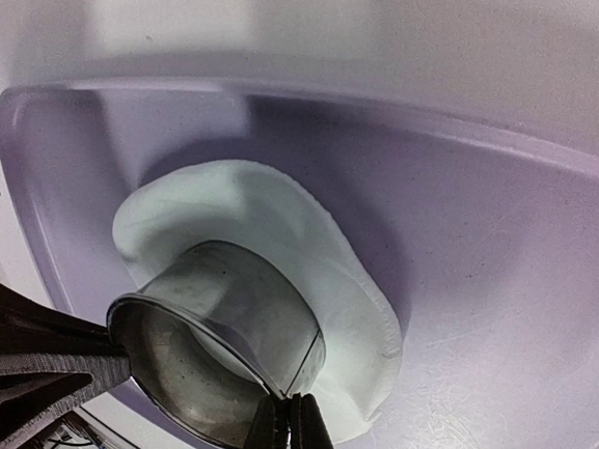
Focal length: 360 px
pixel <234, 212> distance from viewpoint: 9.9 cm
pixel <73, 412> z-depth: 38.9 cm
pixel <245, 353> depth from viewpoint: 8.4 cm
